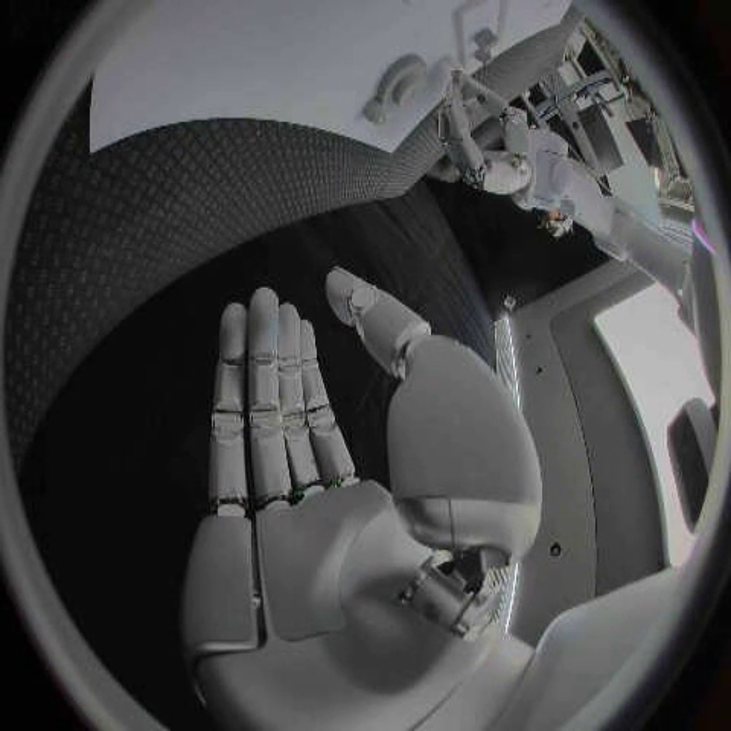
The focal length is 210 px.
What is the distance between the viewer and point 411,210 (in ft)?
4.89

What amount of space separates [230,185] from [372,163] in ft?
0.86

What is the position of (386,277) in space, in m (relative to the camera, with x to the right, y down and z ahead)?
(0.121, -0.342, 0.988)

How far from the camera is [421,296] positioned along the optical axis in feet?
3.94

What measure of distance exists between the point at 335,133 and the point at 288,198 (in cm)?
8.6

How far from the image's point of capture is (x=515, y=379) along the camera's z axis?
7.210ft

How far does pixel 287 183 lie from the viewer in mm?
188

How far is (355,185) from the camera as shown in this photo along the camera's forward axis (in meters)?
0.32

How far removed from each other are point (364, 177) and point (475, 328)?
1977mm

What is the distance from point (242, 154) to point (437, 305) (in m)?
1.40

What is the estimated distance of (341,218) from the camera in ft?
2.87

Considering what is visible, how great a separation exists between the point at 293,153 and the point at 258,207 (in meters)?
0.06

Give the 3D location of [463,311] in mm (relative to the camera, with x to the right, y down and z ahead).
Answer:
(944, -384, 1740)

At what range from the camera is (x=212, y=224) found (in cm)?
14.4

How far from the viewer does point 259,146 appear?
0.12m

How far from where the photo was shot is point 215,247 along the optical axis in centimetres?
17.0

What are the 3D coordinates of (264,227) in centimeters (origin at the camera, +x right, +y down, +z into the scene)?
(-12.3, -13.7, 22.0)
